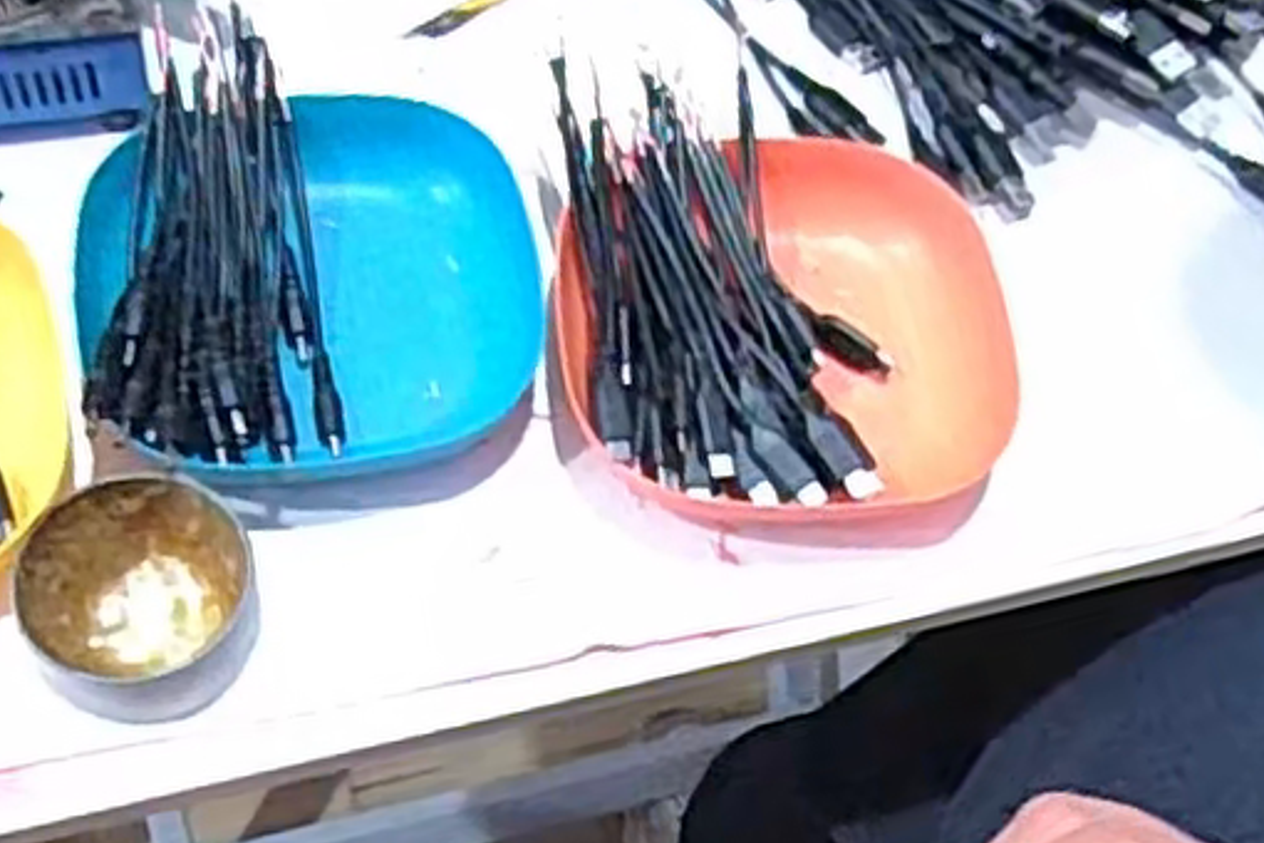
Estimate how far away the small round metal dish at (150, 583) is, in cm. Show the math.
Endpoints: (136, 473), (135, 724)
True size ~ 7.0 cm
Apparent size = sqrt((136 - 135)**2 + (724 - 473)**2) = 251 px
Focal length ~ 1560 px
Depth = focal length * true size / apparent size = 1560 * 7.0 / 251 = 43.5 cm
